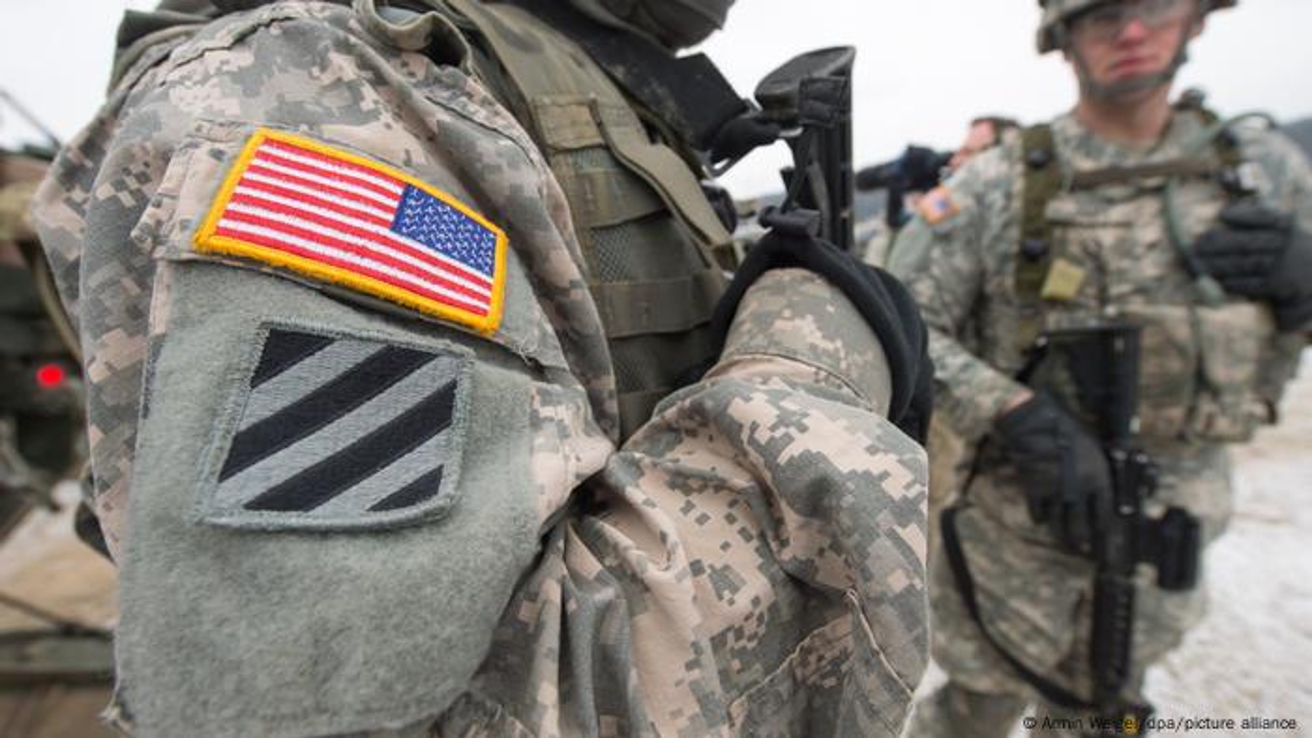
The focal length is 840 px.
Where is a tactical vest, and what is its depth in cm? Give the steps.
Location: (1170, 334)
Edge pixels: (1031, 128), (1249, 435)
Size in the image = √((1249 − 1031)² + (435 − 128)²) = 377 px
True size ≈ 58.6 cm
Depth = focal length × true size ÷ size in the image = 840 × 58.6 ÷ 377 = 130.6 cm
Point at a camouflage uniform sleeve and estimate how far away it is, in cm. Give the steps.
Location: (960, 285)
Edge pixels: (968, 442), (975, 158)
Size in the image = √((975 − 968)² + (442 − 158)²) = 284 px
True size ≈ 47.5 cm
Depth = focal length × true size ÷ size in the image = 840 × 47.5 ÷ 284 = 140.5 cm
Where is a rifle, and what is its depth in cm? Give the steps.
Location: (1119, 516)
Edge pixels: (1097, 328), (1108, 714)
Size in the image = √((1108 − 1097)² + (714 − 328)²) = 386 px
True size ≈ 60.2 cm
Depth = focal length × true size ÷ size in the image = 840 × 60.2 ÷ 386 = 131.0 cm
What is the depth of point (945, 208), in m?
1.412
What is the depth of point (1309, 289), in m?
1.250
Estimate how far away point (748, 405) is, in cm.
56.1
